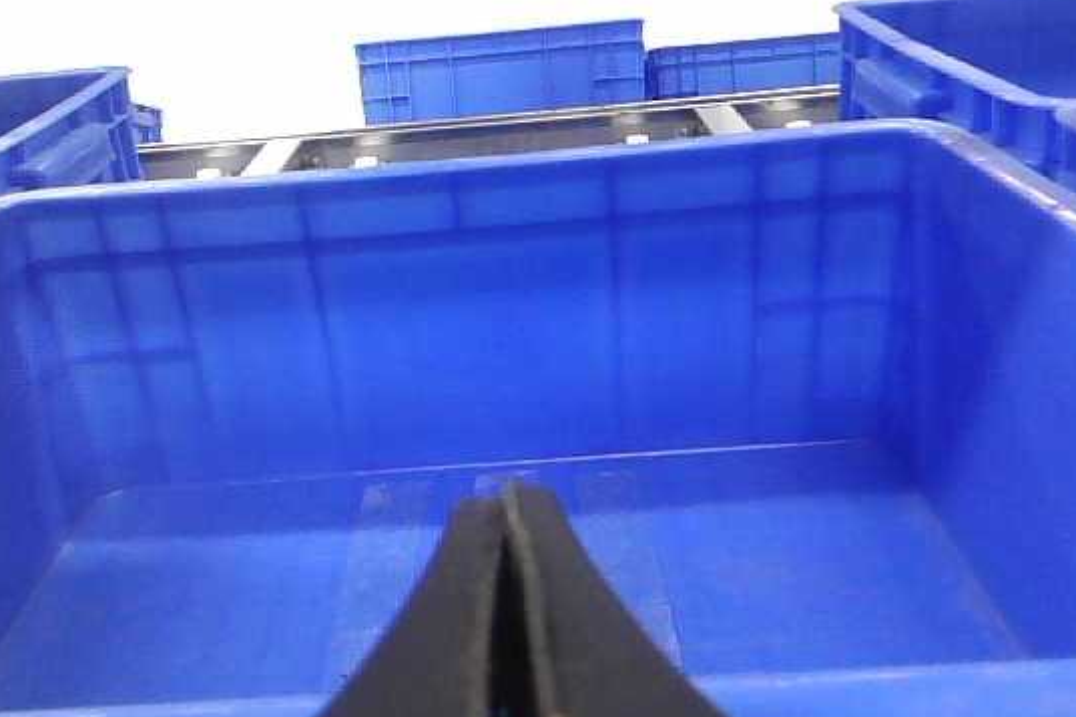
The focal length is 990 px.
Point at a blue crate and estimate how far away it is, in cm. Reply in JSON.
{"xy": [579, 65], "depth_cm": 147.2}
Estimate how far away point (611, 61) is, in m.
1.470
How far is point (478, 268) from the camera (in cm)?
45.5
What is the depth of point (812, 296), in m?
0.461
